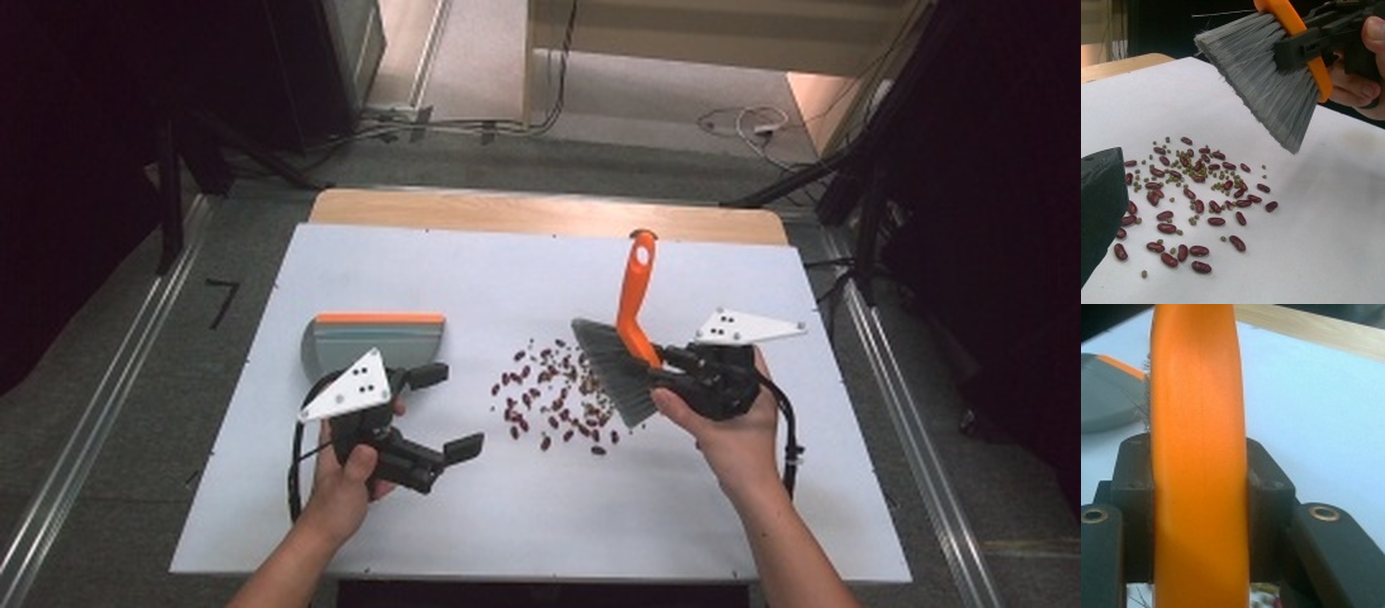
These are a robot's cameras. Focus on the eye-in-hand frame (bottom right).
Which is the more distant of the orange handle at (x=1199, y=473) and the point at (x=1248, y=309)?
a: the orange handle at (x=1199, y=473)
b: the point at (x=1248, y=309)
-> b
Could you estimate how far the point at (x=1344, y=334) is from the camera?
a: 70.0 centimetres
b: 47.9 centimetres
-> b
What's the distance to the point at (x=1271, y=397) from the camera position?
a: 36.6 centimetres
b: 71.9 centimetres
-> a
Range to the point at (x=1379, y=422)?
a: 15.4 centimetres
b: 48.6 centimetres
c: 22.6 centimetres
d: 33.1 centimetres
-> d
depth from camera for the point at (x=1246, y=487)
a: 8.1 centimetres
b: 4.5 centimetres
-> a
